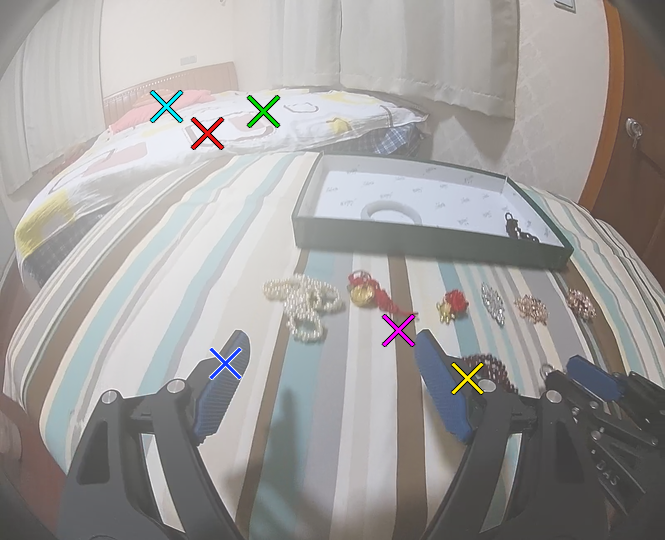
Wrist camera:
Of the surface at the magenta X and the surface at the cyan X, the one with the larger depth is the surface at the cyan X.
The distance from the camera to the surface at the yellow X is 75mm.
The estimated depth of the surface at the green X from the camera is 706mm.
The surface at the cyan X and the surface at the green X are 1442mm apart.
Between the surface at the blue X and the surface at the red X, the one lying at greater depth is the surface at the red X.
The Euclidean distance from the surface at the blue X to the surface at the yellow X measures 89mm.
